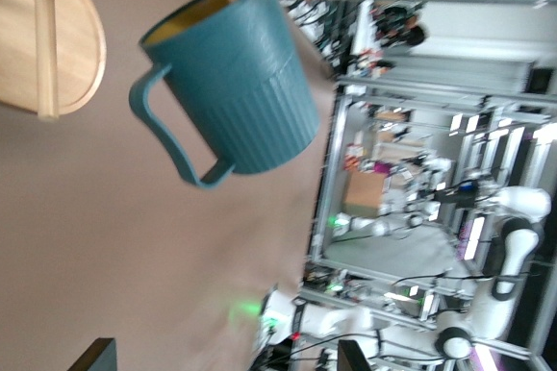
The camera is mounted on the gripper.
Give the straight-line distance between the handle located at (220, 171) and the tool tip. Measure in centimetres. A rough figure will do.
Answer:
About 11 centimetres from the handle located at (220, 171).
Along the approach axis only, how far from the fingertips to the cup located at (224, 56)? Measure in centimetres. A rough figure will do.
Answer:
About 4 centimetres.
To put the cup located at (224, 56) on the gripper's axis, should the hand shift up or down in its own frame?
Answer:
It's up.
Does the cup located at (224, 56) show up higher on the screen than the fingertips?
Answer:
Yes.
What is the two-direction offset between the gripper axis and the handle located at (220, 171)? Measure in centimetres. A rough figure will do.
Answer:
Go 1 centimetre left and 8 centimetres up.
